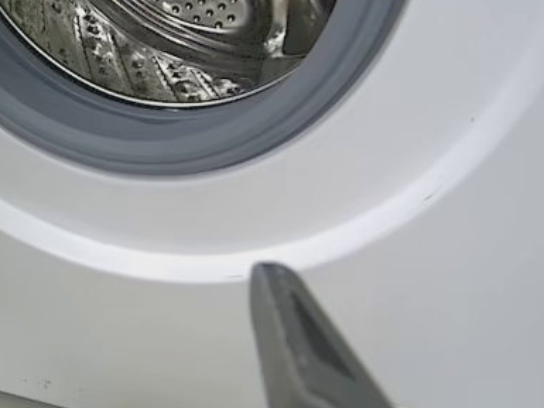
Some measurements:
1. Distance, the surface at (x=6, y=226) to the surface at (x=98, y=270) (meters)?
The distance of the surface at (x=6, y=226) from the surface at (x=98, y=270) is about 0.083 m.
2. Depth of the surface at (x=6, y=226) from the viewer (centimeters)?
In camera coordinates, the surface at (x=6, y=226) has a depth of 52.6 cm.
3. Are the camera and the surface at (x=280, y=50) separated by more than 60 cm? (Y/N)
Y
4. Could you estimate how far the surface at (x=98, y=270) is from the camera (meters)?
Seen from the camera, the surface at (x=98, y=270) lies at a depth of 0.525 m.
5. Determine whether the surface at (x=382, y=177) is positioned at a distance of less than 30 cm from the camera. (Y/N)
N
